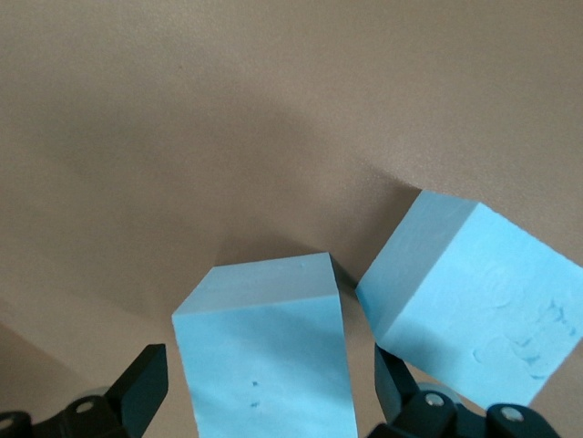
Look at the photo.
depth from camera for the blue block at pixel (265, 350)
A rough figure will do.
About 0.12 metres from the camera.
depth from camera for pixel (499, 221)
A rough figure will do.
About 0.12 metres from the camera.
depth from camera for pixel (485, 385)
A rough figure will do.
About 0.12 metres from the camera.
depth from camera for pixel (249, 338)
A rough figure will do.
About 0.12 metres from the camera.
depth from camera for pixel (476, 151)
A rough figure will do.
About 0.17 metres from the camera.
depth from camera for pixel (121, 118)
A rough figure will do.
About 0.17 metres from the camera.
